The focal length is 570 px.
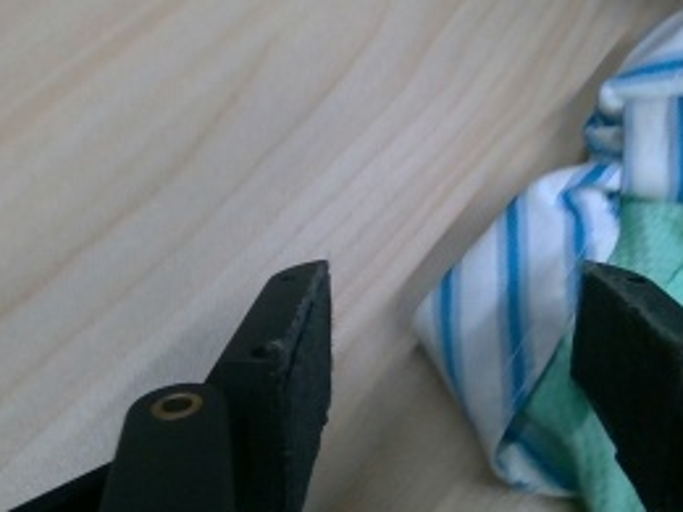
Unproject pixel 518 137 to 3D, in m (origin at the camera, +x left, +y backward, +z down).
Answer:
(-0.048, -0.150, -0.032)

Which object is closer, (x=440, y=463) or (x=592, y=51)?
(x=440, y=463)

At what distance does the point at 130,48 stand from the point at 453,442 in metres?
0.128

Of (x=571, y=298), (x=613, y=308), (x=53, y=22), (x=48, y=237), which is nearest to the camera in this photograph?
(x=613, y=308)

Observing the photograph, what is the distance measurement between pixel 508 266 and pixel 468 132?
5.2 centimetres

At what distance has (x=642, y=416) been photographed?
0.073 metres

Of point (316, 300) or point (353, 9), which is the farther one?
point (353, 9)

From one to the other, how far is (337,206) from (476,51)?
0.212 ft

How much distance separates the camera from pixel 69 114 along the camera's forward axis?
14.8cm

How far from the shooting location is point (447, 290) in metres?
0.115

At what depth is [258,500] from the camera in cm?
7.3

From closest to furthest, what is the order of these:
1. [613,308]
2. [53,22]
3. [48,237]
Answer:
[613,308]
[48,237]
[53,22]

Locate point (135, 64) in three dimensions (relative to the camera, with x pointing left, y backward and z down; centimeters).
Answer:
(5.2, -15.5, -4.9)

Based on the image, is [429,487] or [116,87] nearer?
[429,487]

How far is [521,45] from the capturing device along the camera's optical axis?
162mm

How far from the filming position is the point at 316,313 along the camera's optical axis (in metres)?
0.089

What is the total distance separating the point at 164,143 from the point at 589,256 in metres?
0.103

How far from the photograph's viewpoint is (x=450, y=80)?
0.156 m

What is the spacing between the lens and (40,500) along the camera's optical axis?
0.064 m

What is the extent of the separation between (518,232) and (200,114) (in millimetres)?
85

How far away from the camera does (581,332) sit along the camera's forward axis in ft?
0.306

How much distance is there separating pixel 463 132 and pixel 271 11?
0.064 meters

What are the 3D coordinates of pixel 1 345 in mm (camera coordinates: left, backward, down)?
(70, -125, 19)
